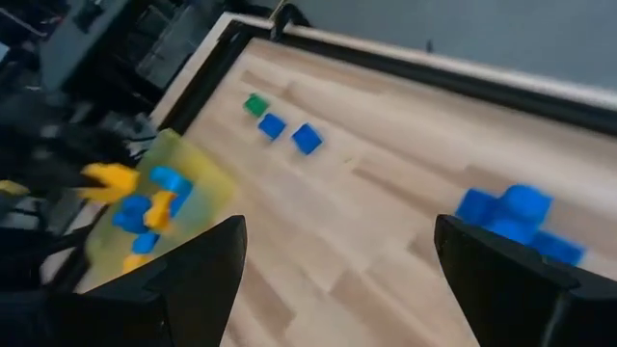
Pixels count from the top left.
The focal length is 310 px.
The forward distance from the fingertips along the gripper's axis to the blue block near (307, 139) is 13.3 inches.
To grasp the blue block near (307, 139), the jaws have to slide left.
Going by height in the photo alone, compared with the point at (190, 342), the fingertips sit higher.
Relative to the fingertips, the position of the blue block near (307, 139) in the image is higher.
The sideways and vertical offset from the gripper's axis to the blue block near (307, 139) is 0.9 inches to the left and 2.1 inches down.
